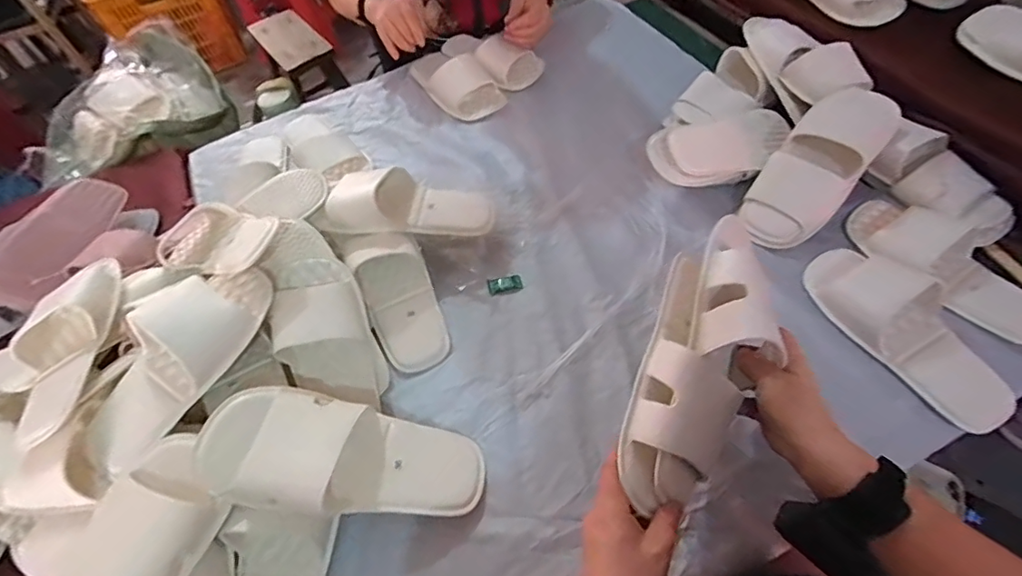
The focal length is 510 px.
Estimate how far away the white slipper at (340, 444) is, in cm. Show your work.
Opposite edges: (197, 438), (485, 471)
Physical size across the view ≈ 29.2 cm
Size in the image = √((485 - 197)² + (471 - 438)²) = 290 px
Distance = focal length × physical size / size in the image = 510 × 29.2 / 290 = 51.4 cm
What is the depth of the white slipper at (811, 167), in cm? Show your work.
Opposite edges: (876, 92), (754, 242)
Physical size across the view ≈ 25.5 cm
Size in the image = √((876 - 754)² + (242 - 92)²) = 193 px
Distance = focal length × physical size / size in the image = 510 × 25.5 / 193 = 67.4 cm
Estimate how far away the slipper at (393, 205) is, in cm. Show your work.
Opposite edges: (313, 218), (495, 222)
Physical size across the view ≈ 24.7 cm
Size in the image = √((495 - 313)² + (222 - 218)²) = 182 px
Distance = focal length × physical size / size in the image = 510 × 24.7 / 182 = 69.2 cm
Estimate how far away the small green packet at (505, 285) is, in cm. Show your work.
Opposite edges: (487, 288), (522, 282)
Physical size across the view ≈ 4.8 cm
Size in the image = √((522 - 487)² + (288 - 282)²) = 36 px
Distance = focal length × physical size / size in the image = 510 × 4.8 / 36 = 68.0 cm
